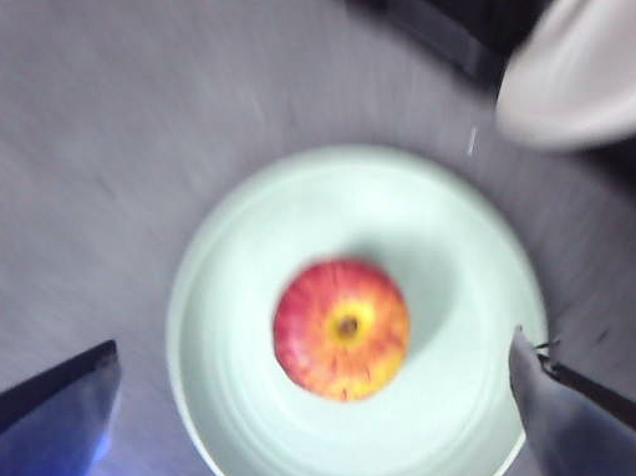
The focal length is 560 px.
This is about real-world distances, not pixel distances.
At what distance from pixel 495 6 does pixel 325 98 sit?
10.9cm

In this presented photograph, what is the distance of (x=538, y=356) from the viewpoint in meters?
0.295

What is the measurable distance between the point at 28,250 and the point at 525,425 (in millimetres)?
313

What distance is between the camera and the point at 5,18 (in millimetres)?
357

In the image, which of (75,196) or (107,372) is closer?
(107,372)

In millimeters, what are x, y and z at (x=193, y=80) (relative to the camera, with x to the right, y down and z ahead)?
(-76, -96, 344)

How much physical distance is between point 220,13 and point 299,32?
50 millimetres

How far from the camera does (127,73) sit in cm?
34.8

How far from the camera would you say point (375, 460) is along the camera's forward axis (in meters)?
0.305

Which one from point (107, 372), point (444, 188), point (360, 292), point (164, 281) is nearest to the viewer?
point (107, 372)

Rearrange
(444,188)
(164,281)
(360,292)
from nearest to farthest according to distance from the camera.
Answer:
1. (360,292)
2. (444,188)
3. (164,281)

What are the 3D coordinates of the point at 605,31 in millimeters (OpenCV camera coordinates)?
(115, -82, 226)

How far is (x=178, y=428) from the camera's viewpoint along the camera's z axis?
321mm

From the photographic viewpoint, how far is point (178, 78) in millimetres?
345

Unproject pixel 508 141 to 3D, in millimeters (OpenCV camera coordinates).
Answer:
(110, -56, 325)

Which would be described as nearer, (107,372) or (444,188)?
(107,372)

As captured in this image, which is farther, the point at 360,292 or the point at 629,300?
the point at 629,300

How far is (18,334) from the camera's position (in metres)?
0.334

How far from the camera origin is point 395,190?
0.313m

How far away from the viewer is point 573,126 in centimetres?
21.0

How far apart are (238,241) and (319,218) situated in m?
0.048

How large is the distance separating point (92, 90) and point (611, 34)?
0.929 ft

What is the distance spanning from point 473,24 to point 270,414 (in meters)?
0.247
